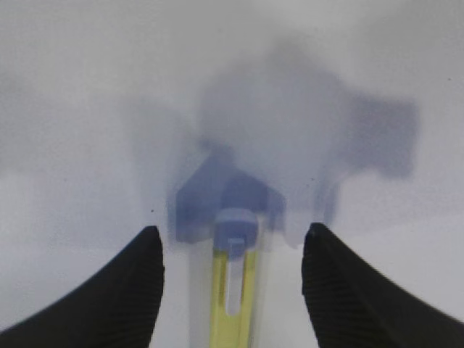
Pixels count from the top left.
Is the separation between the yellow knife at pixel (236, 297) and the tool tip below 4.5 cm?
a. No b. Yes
b
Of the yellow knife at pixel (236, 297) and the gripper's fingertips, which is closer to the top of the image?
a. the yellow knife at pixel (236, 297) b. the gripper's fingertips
b
